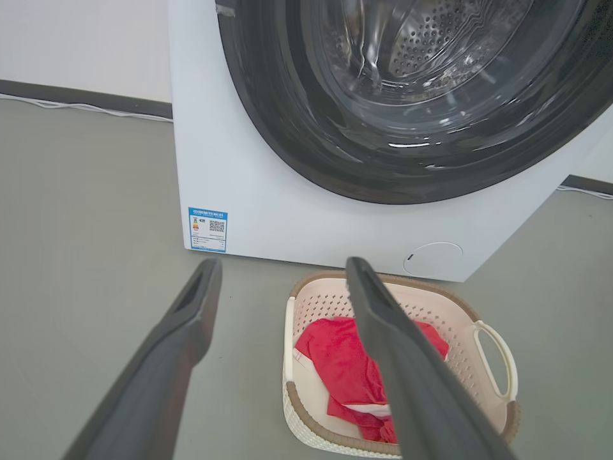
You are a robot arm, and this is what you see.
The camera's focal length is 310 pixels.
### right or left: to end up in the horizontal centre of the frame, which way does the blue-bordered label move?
right

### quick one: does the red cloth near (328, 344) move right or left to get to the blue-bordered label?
left

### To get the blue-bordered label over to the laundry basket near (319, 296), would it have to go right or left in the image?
right

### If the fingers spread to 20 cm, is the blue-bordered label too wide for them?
no

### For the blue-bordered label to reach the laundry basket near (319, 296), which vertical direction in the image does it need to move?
down

